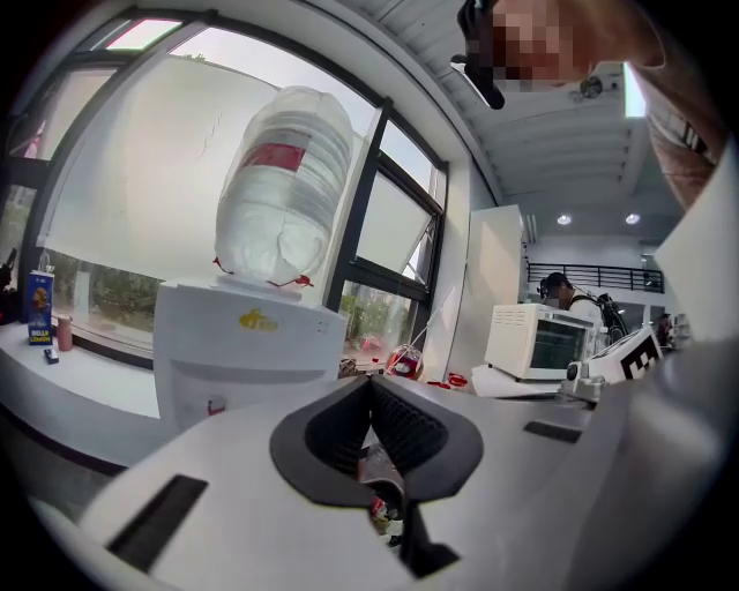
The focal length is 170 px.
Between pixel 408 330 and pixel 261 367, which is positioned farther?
pixel 408 330

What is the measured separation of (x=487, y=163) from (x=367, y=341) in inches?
96.01

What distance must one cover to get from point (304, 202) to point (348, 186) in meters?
0.86

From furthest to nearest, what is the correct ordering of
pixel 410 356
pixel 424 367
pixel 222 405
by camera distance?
pixel 424 367 > pixel 410 356 > pixel 222 405

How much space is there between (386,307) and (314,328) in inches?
45.50

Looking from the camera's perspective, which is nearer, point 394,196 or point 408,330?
point 394,196

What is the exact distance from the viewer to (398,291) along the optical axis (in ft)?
4.14

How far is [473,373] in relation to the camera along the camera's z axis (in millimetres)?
647

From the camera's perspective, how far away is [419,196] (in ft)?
4.43

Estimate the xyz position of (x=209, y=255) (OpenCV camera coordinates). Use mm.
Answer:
(-683, -166, 589)

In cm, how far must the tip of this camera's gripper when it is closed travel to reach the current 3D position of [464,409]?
6.4

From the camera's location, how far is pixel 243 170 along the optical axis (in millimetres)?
234

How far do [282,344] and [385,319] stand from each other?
1219 millimetres

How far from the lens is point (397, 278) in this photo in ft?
3.99

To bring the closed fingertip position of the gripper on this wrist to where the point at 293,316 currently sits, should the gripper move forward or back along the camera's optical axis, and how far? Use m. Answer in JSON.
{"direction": "forward", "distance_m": 0.137}

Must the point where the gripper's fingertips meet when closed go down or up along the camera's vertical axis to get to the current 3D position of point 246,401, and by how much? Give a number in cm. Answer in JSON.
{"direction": "down", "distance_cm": 12.4}

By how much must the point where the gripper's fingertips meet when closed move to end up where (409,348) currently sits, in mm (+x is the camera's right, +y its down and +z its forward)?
(274, 317, 1041)

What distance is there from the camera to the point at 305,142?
0.836 ft

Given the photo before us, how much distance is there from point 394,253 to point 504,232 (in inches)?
34.64

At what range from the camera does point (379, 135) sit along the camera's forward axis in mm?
981

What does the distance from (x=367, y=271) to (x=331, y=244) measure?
26.8 centimetres

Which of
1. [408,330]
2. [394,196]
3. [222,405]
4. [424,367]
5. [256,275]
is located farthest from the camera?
[408,330]

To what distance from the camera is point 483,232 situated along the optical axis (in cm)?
123.5

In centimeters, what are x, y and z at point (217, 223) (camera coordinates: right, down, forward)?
(-27.3, -12.9, 24.5)

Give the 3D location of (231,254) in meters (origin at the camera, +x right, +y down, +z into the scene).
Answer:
(-0.230, -0.067, 0.246)

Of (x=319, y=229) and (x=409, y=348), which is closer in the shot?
(x=319, y=229)

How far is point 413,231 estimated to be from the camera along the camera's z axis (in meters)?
1.45
